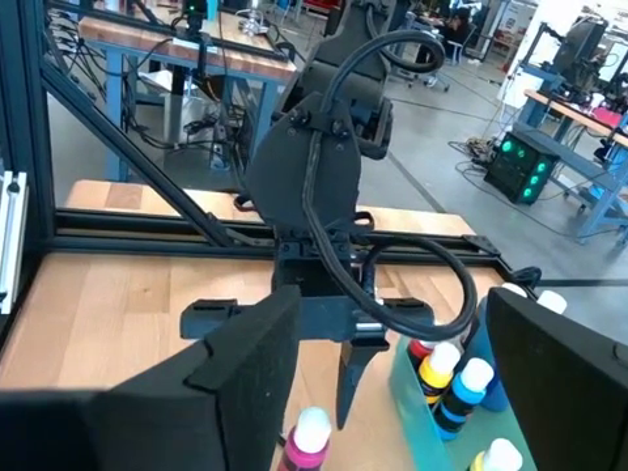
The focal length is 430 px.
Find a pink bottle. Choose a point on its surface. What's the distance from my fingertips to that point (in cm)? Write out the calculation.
Where the fingertips would meet: at (400, 304), depth: about 10.9 cm
Pink bottle: at (306, 444), depth: about 32.0 cm
Forward = object depth - fingertip depth = 32.0 - 10.9 = 21.1 cm
Right of the fingertips: about -5.0 cm
Down from the fingertips: about 14.2 cm
Total distance = sqrt(forward^2 + right^2 + down^2) = sqrt(21.1^2 + (-5.0)^2 + 14.2^2) = 25.9 cm
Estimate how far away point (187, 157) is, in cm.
221.7
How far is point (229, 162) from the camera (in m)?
2.299
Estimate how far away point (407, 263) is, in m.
0.740
